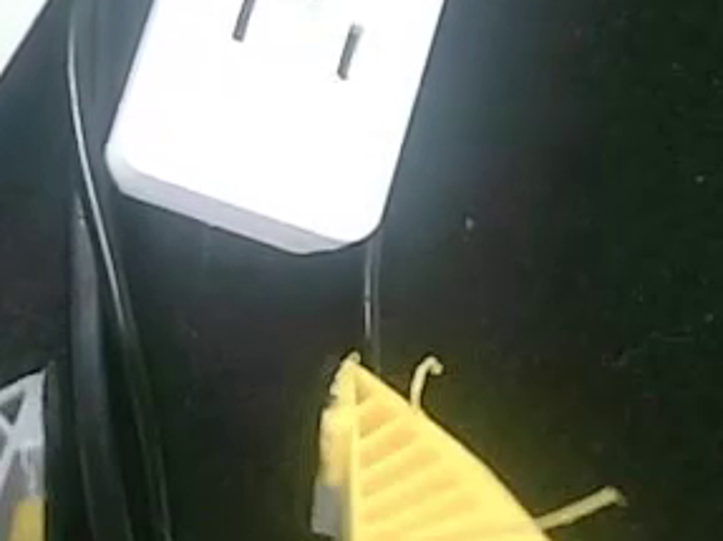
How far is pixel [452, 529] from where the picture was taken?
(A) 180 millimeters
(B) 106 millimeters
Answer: B
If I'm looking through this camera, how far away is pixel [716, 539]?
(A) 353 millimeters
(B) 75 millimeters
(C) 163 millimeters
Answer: C
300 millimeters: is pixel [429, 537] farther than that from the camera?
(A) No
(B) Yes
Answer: A
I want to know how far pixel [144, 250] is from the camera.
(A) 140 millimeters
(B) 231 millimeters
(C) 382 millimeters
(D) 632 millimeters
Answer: A
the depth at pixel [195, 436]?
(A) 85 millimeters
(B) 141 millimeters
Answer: B
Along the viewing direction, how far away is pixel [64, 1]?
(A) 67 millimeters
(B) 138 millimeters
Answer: B
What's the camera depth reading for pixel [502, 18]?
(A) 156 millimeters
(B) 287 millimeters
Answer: A
